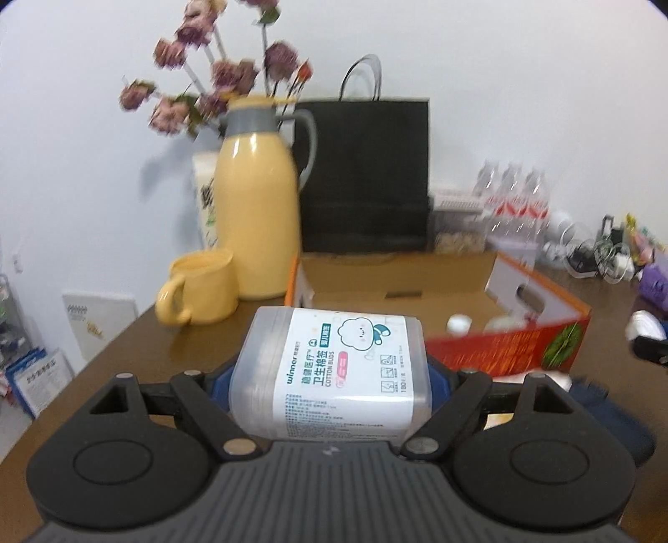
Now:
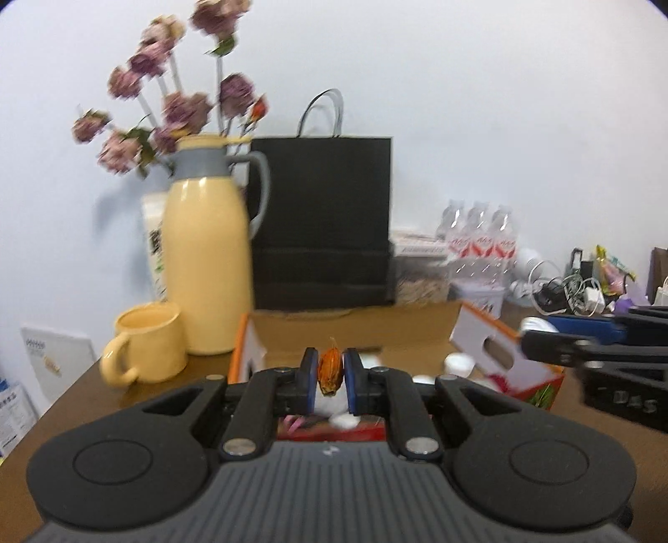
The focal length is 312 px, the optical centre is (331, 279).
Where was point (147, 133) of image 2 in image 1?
[194, 98]
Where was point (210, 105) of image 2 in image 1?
[256, 71]
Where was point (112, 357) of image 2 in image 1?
[168, 298]
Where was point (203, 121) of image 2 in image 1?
[250, 85]
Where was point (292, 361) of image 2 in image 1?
[337, 303]
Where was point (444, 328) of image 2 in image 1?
[480, 278]
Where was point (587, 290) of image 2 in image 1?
[617, 257]
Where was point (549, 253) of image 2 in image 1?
[581, 216]
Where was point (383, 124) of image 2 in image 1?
[419, 87]
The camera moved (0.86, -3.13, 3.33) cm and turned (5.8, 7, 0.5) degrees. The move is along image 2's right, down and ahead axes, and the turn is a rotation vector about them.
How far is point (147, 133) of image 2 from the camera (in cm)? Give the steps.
Match in image 1: (194, 98)
Lens distortion: too large to triangulate
Estimated depth ≈ 45.0 cm
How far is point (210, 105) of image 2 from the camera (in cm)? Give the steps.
Match in image 1: (256, 71)
Lens distortion: too large to triangulate
Estimated depth ≈ 40.2 cm
